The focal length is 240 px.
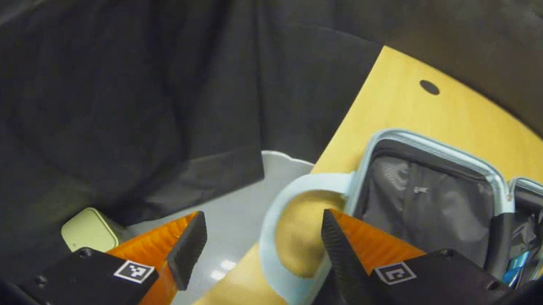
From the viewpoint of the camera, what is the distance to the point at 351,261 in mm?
88

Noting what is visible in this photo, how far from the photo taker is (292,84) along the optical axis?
30.24 inches

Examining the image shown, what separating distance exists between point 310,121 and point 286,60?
11.61 inches

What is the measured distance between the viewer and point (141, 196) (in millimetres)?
729

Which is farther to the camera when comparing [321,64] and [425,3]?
[321,64]

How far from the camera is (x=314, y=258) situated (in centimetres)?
20.6

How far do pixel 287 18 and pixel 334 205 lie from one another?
1.930ft

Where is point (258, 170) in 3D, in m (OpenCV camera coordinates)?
(-0.057, 0.088, 0.993)

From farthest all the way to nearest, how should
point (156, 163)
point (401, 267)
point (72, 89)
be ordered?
point (156, 163) → point (72, 89) → point (401, 267)

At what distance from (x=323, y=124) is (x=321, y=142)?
0.403 feet

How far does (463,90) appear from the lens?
447 mm

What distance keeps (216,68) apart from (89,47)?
1.184ft

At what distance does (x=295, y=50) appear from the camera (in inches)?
25.36

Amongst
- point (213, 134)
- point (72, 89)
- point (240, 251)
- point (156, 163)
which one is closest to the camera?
point (72, 89)

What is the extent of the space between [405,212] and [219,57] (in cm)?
58.0

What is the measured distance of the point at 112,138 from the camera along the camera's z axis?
0.458 m

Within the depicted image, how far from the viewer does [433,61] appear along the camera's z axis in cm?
47.8

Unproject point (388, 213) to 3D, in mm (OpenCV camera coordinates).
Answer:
(118, 75, 209)

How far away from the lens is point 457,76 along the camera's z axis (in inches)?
18.10

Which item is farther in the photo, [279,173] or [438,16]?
[279,173]

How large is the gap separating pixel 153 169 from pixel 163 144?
0.106 meters

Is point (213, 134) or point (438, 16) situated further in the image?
point (213, 134)

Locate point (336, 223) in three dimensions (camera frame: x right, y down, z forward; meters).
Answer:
(0.038, 0.049, 0.127)
